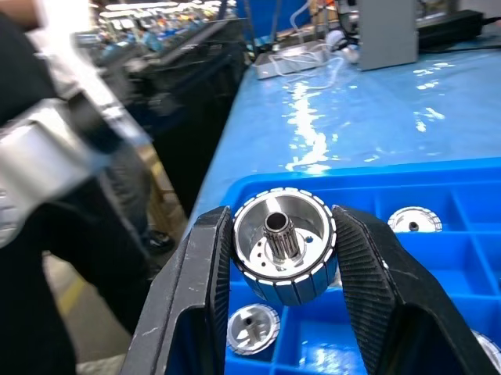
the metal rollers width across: 2.9 cm
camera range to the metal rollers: 8.8 cm
